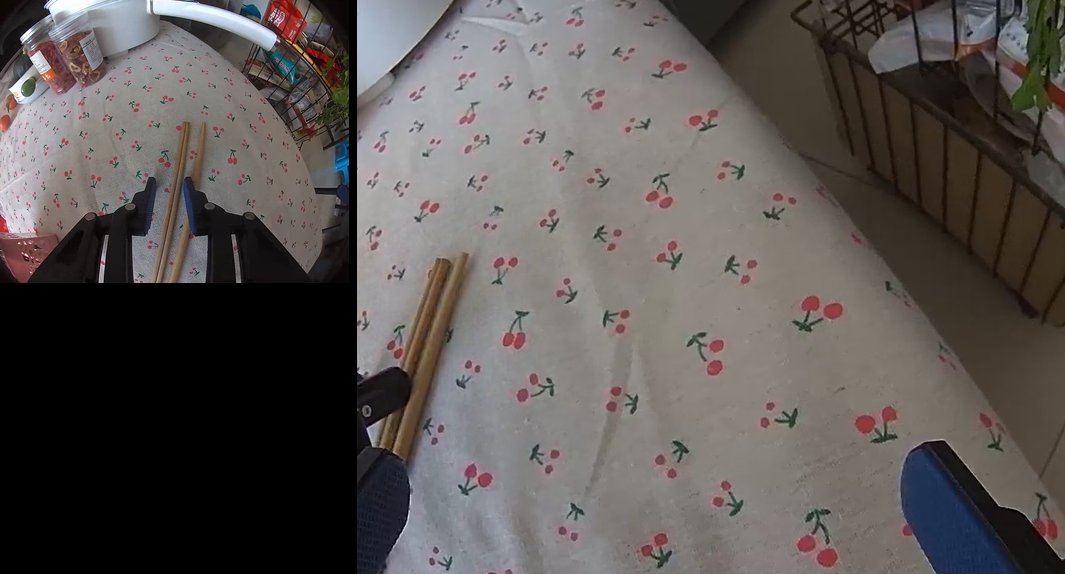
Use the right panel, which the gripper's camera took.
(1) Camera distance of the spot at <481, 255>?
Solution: 26.6 centimeters.
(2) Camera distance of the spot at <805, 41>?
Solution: 67.4 centimeters.
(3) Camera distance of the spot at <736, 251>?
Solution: 22.5 centimeters.
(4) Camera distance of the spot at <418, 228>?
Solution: 28.9 centimeters.
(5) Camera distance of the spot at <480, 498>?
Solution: 21.2 centimeters.
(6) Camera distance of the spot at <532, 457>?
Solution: 21.4 centimeters.
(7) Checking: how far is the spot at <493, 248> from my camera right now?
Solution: 26.6 centimeters.
